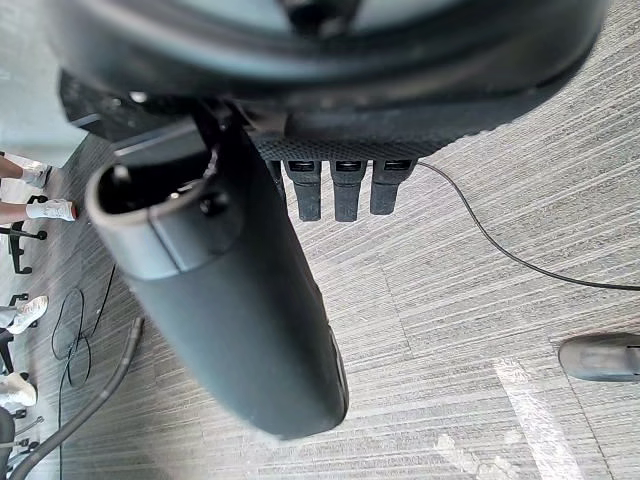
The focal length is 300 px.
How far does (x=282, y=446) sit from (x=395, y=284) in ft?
1.779

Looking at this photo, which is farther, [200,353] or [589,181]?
[589,181]

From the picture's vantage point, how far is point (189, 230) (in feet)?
0.164

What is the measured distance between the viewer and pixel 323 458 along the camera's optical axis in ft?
2.442

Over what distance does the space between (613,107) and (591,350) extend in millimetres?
407

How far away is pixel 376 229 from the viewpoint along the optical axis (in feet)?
2.419

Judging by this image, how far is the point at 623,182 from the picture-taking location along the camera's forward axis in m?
0.483

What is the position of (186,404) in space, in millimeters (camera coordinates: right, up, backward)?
(-482, -550, -1046)

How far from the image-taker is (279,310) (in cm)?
6.4

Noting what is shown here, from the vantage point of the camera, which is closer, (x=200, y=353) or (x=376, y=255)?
(x=200, y=353)

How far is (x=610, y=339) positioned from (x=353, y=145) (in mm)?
604

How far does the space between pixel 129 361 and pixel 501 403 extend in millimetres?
1245

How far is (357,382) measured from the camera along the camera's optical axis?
2.351ft

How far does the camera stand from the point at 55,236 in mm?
1878

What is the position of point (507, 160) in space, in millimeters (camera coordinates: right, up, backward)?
(350, 164, -582)

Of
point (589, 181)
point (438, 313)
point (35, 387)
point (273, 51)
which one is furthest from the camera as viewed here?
point (35, 387)

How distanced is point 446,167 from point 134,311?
51.86 inches

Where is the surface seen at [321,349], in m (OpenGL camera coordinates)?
(-0.001, -0.027, -0.078)

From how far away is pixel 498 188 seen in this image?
1.934 ft

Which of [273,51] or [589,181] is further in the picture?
[589,181]

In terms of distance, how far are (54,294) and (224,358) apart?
2.305 meters

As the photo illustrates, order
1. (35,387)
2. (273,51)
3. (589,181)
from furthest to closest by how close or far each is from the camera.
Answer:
(35,387), (589,181), (273,51)

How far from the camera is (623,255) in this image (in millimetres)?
475
